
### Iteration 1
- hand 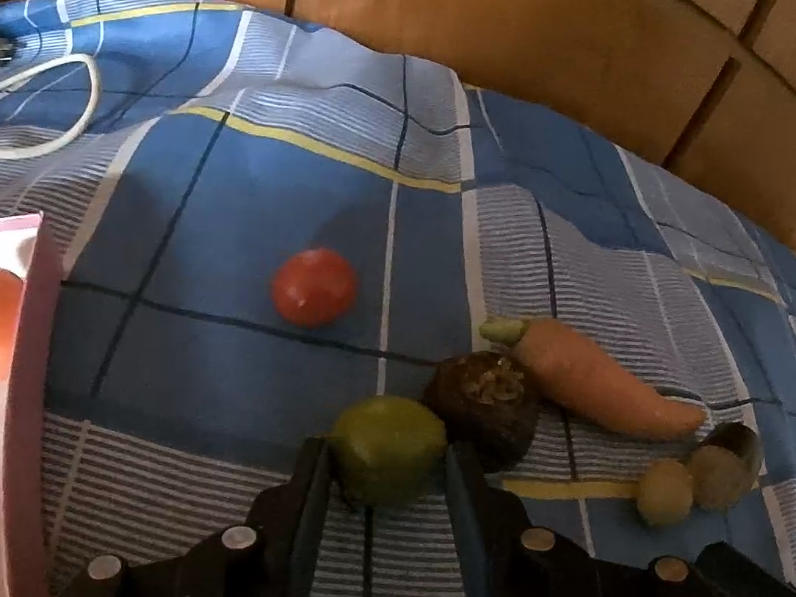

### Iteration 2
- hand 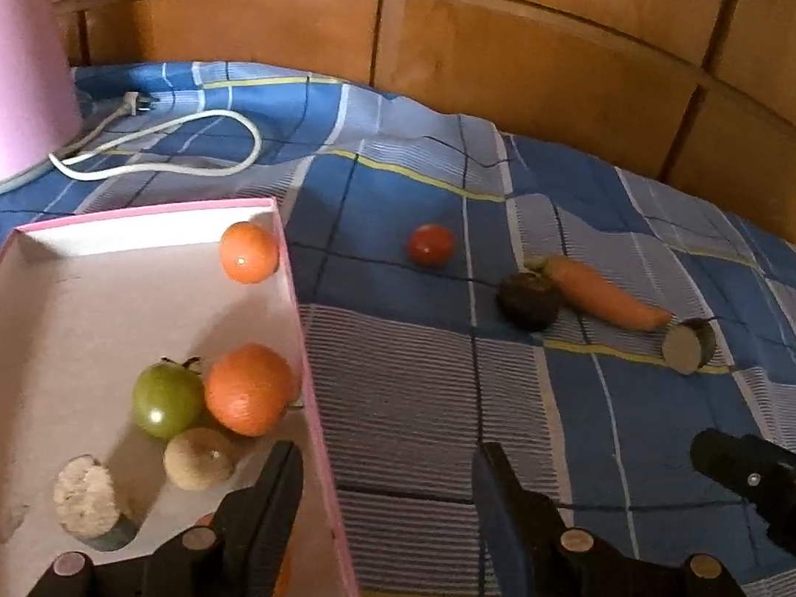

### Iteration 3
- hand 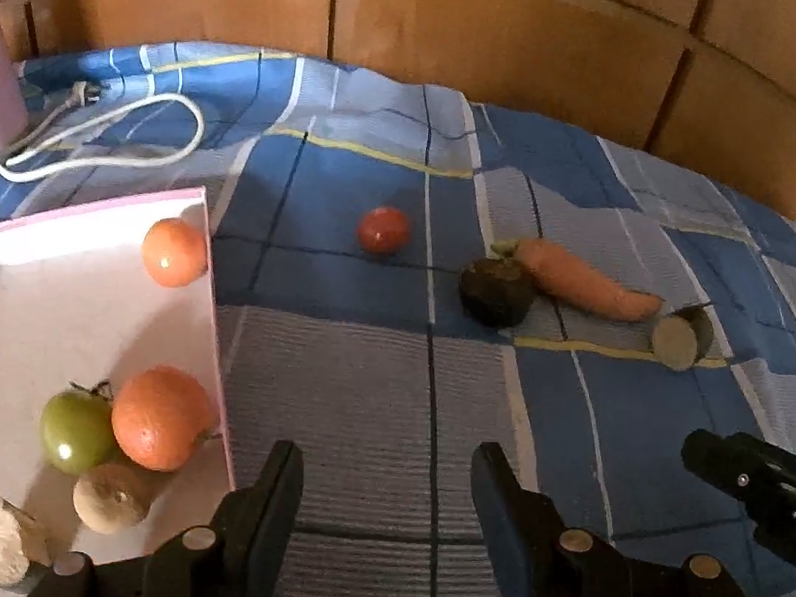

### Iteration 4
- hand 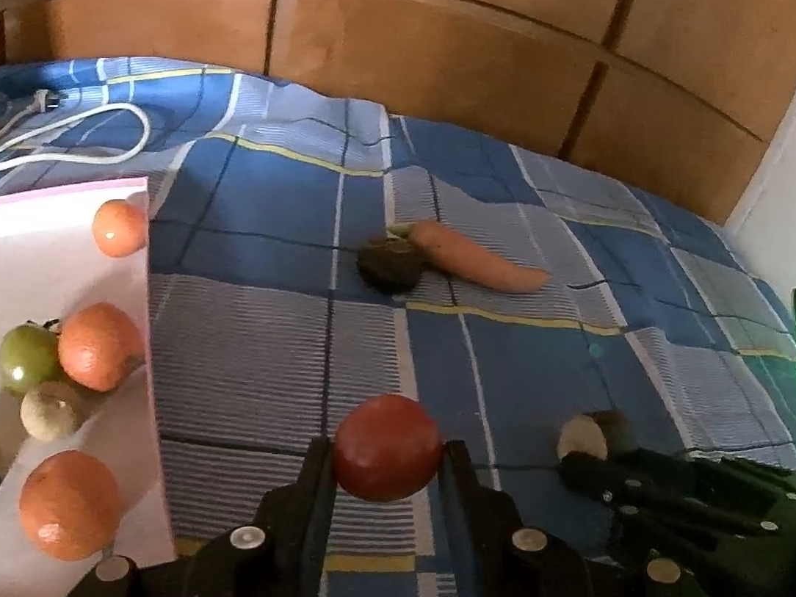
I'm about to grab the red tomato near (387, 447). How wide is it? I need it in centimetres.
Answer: 3
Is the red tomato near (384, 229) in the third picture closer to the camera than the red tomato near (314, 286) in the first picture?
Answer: Nope
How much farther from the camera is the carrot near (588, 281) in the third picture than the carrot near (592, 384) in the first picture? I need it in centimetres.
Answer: 9
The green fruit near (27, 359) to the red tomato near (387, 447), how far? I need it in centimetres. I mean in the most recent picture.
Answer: 16
